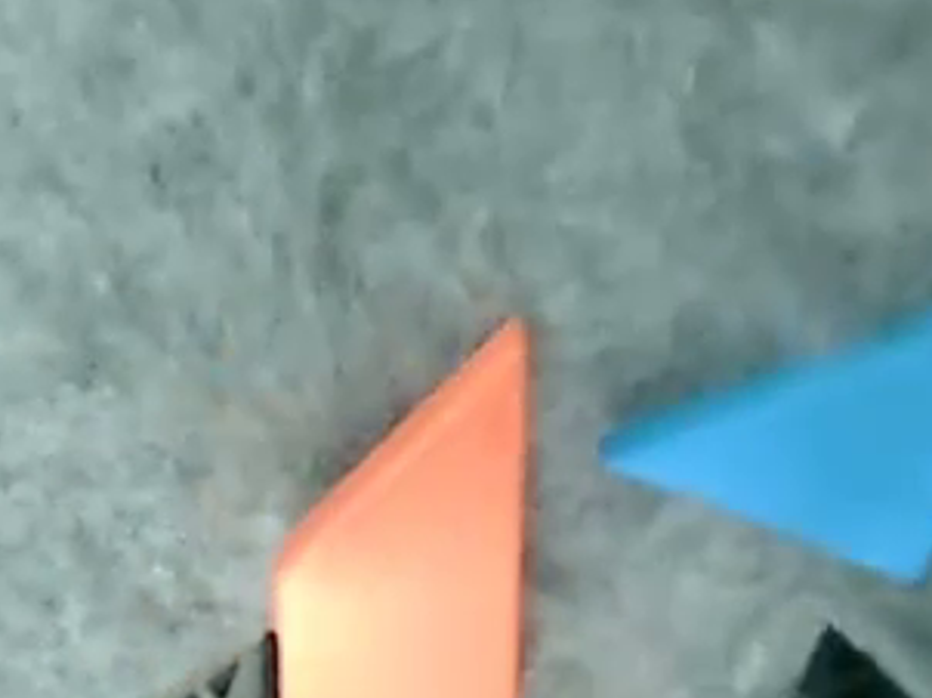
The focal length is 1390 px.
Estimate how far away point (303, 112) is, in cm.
13.0
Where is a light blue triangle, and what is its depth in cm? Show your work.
Location: (865, 427)
Edge pixels: (844, 349), (926, 568)
Span in pixels = √((926 − 844)² + (568 − 349)²) = 234 px
Real span ≈ 2.3 cm
Distance = focal length × real span ÷ span in pixels = 1390 × 2.3 ÷ 234 = 13.7 cm
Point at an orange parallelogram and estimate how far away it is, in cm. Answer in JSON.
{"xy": [405, 631], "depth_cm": 13.6}
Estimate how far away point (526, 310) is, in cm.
13.6
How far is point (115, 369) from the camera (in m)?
0.139
